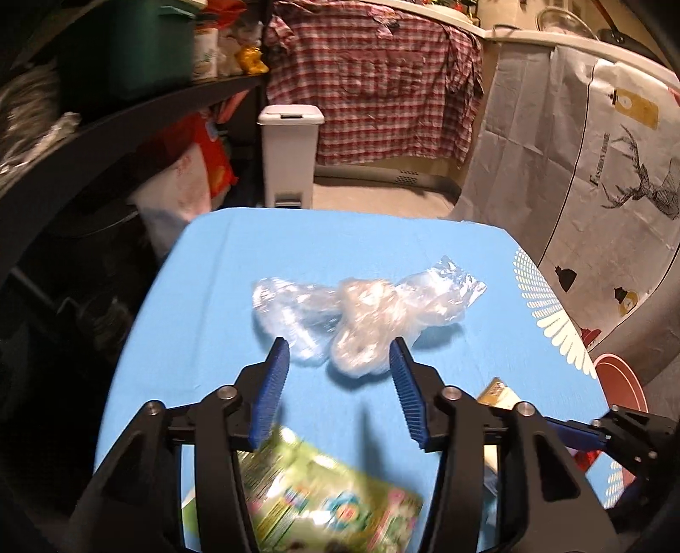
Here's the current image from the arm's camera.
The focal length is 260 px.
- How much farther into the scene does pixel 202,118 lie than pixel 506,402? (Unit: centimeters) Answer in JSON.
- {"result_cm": 33.2}
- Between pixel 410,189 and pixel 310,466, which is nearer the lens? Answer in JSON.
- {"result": "pixel 310,466"}
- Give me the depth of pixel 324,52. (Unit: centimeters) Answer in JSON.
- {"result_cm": 65.3}
